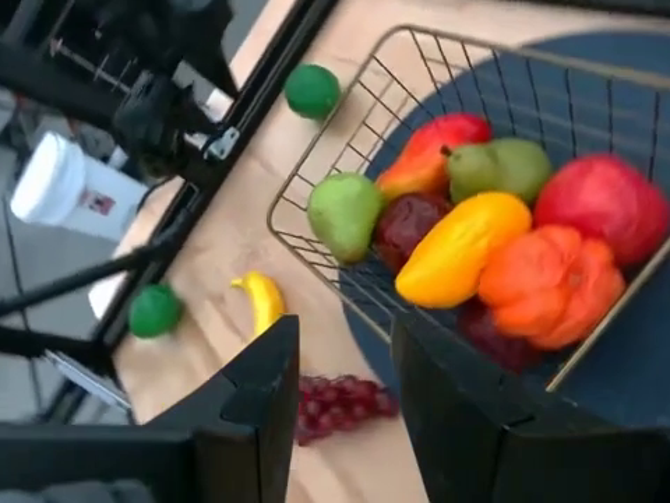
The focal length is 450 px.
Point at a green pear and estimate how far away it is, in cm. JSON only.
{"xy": [346, 201], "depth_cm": 40.4}
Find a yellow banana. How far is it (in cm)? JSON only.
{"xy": [260, 287], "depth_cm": 54.8}
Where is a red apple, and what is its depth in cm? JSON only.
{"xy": [598, 197], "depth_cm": 29.3}
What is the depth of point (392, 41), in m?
0.57
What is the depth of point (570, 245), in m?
0.27
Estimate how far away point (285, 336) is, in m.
0.09
